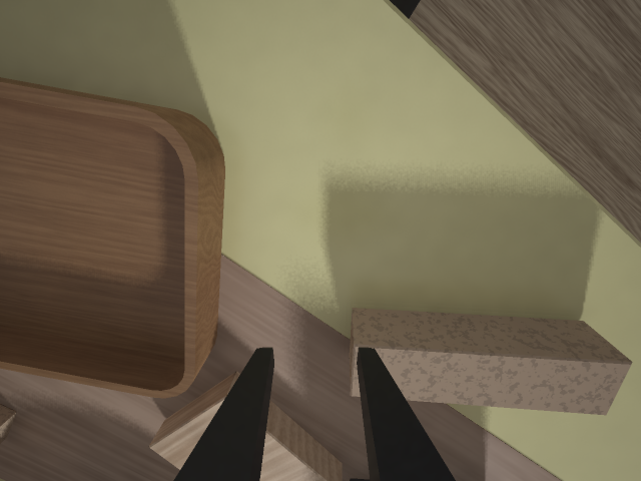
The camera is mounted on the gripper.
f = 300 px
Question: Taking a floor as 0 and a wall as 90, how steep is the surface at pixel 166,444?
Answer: 1 deg

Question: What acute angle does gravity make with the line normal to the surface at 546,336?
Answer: 90 deg

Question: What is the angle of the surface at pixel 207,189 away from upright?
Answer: 0 deg

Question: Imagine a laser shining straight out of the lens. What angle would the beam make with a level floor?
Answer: 68 deg

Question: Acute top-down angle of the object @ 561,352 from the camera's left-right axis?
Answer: 1 deg

